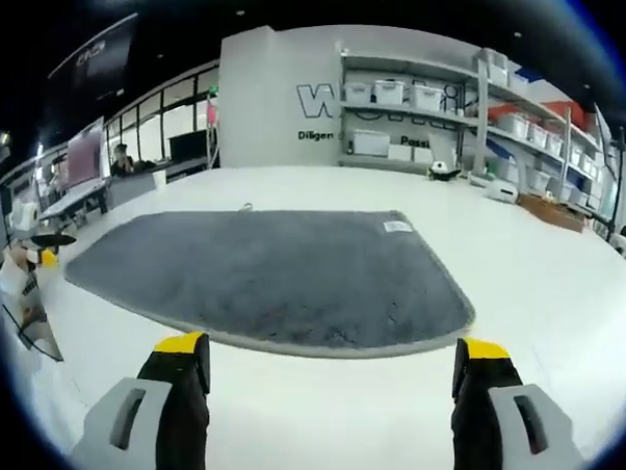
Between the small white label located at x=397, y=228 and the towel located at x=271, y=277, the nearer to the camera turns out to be the towel.
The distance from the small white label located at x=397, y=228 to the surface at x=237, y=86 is 301 cm.
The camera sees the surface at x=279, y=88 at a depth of 235 cm.
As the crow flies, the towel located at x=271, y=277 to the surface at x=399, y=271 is 16 cm.
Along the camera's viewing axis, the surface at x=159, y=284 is 24 cm out.
